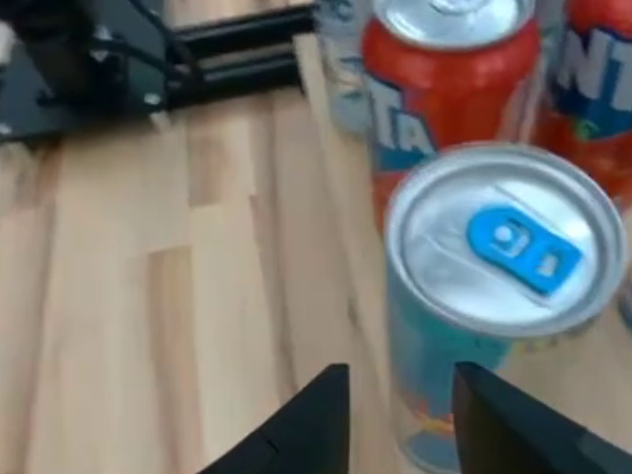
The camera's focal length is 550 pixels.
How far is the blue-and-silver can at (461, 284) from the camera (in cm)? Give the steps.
Physical span ≈ 4.2 cm
Edge pixels: (387, 219), (535, 349)
Span in pixels = √((535 − 387)² + (349 − 219)²) = 197 px
Depth = focal length × physical span / span in pixels = 550 × 4.2 / 197 = 11.7 cm
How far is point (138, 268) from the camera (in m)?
0.34
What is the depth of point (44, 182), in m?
0.39
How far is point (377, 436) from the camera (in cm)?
27.9
